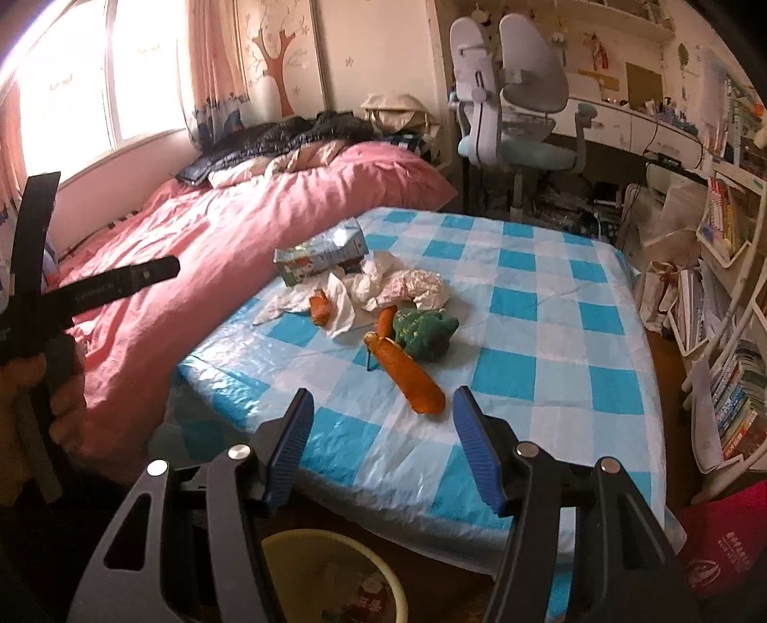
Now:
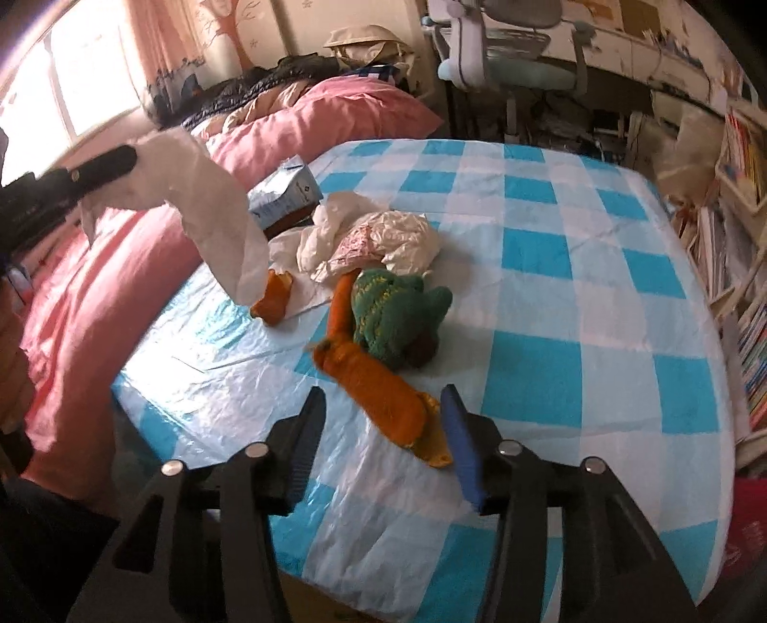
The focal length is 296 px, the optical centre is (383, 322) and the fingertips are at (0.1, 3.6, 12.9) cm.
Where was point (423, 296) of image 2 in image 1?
[441, 322]
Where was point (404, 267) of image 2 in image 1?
[428, 305]
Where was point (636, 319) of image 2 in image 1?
[578, 345]
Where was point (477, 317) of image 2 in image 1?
[471, 339]
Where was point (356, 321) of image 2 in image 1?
[396, 334]
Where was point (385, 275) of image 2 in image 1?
[417, 310]
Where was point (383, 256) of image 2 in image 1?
[414, 297]
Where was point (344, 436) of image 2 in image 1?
[387, 398]
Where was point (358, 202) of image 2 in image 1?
[393, 261]
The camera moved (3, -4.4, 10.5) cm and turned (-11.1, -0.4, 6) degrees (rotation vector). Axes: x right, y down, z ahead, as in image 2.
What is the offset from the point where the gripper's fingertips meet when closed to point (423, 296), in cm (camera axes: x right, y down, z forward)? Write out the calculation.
Match in image 1: (441, 322)
Lens distortion: small
Without the rotation = (441, 322) rotated by (11.1, 0.4, -6) degrees = (441, 258)
Shift in y = 258 - 296 = -38 px
Pixels from centre = 258 - 322 = -64 px
Depth = (focal length * move down - pixels from centre * move ahead) / shift = (296 * (-4.4) - (-64) * 10.5) / (-38) = (-1302.4 - (-672)) / (-38) = -630.4 / (-38) = 16.6 cm
Right of the camera = (x - centre x) * depth / focal length = (423 - 383) * 16.6 / 296 = 2.2 cm
Down from the camera = (y - centre y) * depth / focal length = (296 - 322) * 16.6 / 296 = -1.5 cm
From the fingertips = (right, down, depth) - fingertips = (2.2, -1.5, 16.6) - (0.1, 3.6, 12.9) = (2.1, -5.1, 3.7) cm
Would closing now pinch that exact spot? no
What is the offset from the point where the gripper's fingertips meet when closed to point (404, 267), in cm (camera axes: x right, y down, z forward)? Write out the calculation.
Match in image 1: (428, 305)
Lens distortion: too large to triangulate
Depth ~ 19.0 cm
Right of the camera = (x - centre x) * depth / focal length = (404 - 383) * 19.0 / 296 = 1.3 cm
Down from the camera = (y - centre y) * depth / focal length = (267 - 322) * 19.0 / 296 = -3.5 cm
From the fingertips = (right, down, depth) - fingertips = (1.3, -3.5, 19.0) - (0.1, 3.6, 12.9) = (1.2, -7.1, 6.1) cm
Would closing now pinch that exact spot? no
